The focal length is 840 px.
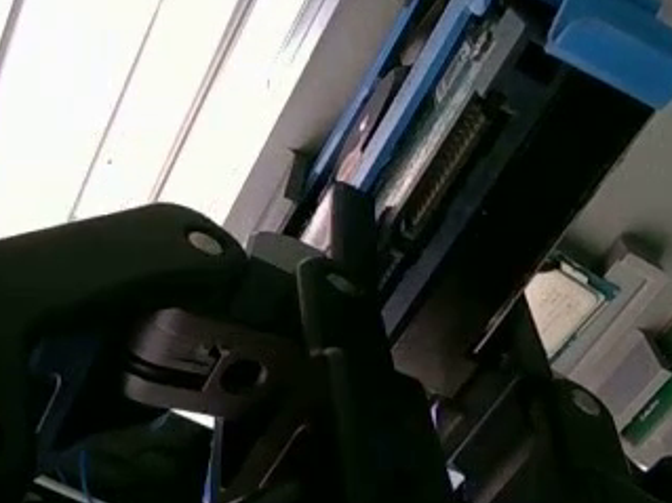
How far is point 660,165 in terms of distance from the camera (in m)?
0.268

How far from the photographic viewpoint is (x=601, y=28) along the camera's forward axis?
0.111 metres

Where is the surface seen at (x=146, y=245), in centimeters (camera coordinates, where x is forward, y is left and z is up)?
(10.5, 2.4, 0.1)

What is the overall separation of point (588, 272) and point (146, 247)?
20.2cm

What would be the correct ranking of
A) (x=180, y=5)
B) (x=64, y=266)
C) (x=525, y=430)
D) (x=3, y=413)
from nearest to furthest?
1. (x=3, y=413)
2. (x=64, y=266)
3. (x=525, y=430)
4. (x=180, y=5)

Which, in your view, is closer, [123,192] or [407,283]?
[407,283]

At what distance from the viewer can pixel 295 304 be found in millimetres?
114

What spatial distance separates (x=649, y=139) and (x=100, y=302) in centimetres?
21.6

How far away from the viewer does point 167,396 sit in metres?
0.106

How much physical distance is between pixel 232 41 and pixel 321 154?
0.047 m

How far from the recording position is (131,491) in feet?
4.327

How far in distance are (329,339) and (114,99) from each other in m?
0.195

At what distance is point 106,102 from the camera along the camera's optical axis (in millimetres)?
274

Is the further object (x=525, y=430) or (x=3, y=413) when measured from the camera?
(x=525, y=430)

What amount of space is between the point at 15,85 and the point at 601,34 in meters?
0.214

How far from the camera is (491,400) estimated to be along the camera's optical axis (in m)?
0.129

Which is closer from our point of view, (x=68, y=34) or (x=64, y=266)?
(x=64, y=266)

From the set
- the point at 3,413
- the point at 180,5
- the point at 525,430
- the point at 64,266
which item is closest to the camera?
the point at 3,413

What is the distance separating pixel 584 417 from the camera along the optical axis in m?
0.119

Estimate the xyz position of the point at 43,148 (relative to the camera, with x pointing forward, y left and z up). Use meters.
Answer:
(0.282, 0.098, 0.034)

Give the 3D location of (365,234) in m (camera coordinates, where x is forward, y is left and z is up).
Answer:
(0.140, -0.005, 0.003)

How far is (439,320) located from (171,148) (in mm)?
173

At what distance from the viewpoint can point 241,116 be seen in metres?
0.274
